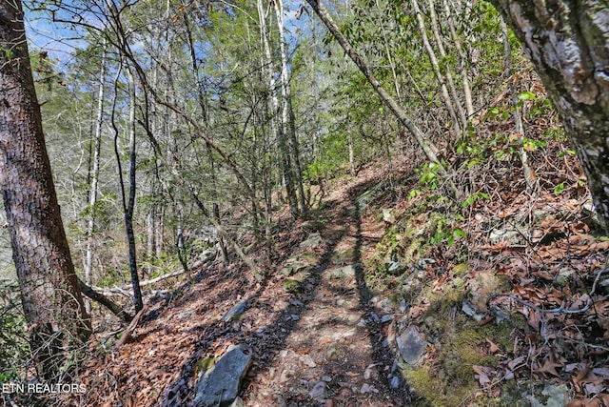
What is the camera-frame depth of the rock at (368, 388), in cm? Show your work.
Edges: (360, 391), (378, 391)
Actual size across the view: about 18.6 cm
Apparent size = 378 - 360 = 18 px
Focal length: about 290 px
Distance = focal length * actual size / apparent size = 290 * 18.6 / 18 = 299.7 cm
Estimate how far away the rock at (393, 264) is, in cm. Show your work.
Edges: (393, 254), (393, 274)
Actual size across the view: about 31.9 cm
Apparent size = 274 - 254 = 20 px
Distance = focal length * actual size / apparent size = 290 * 31.9 / 20 = 462.6 cm
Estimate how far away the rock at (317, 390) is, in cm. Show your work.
Edges: (319, 381), (319, 400)
Actual size across the view: about 19.6 cm
Apparent size = 400 - 381 = 19 px
Distance = focal length * actual size / apparent size = 290 * 19.6 / 19 = 299.2 cm
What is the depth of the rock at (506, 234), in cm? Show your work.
Edges: (489, 235), (527, 235)
Actual size across the view: about 40.1 cm
Apparent size = 527 - 489 = 38 px
Distance = focal length * actual size / apparent size = 290 * 40.1 / 38 = 306.0 cm
